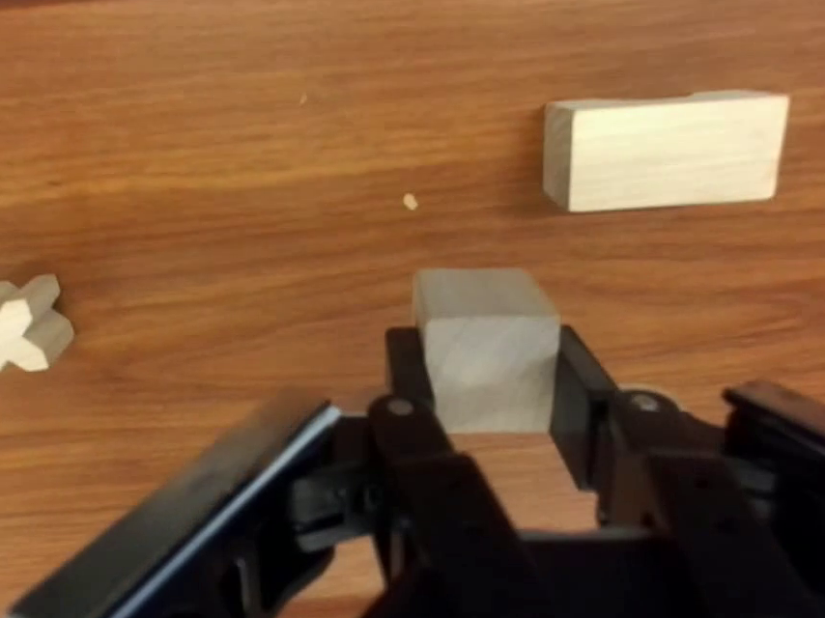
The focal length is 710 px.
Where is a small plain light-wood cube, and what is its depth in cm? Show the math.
Position in the image: (487, 317)
Endpoints: (424, 351), (556, 351)
Span in pixels = 556 - 424 = 132 px
Real span ≈ 2.9 cm
Depth = focal length * real span / span in pixels = 710 * 2.9 / 132 = 15.6 cm
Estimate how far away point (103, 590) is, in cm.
8.2
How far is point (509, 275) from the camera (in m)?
0.18
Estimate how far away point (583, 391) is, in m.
0.14
